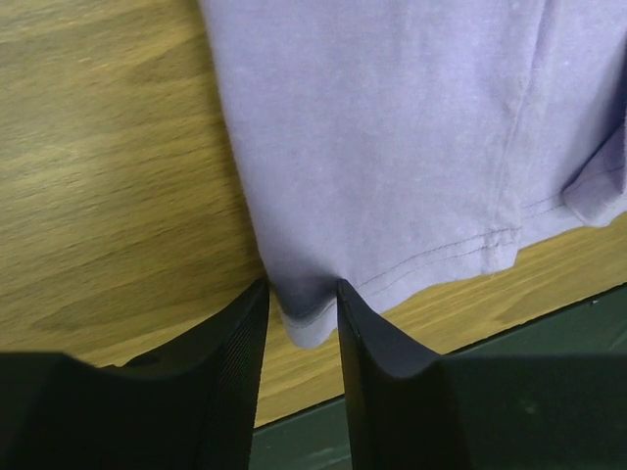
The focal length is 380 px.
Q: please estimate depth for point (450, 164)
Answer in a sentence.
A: The depth is 14.0 cm.
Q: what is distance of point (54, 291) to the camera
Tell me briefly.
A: Roughly 12.4 cm from the viewpoint.
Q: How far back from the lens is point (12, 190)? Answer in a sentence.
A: The camera is 10.4 cm from point (12, 190).
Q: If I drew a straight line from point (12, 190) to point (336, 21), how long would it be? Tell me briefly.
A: roughly 9.9 cm
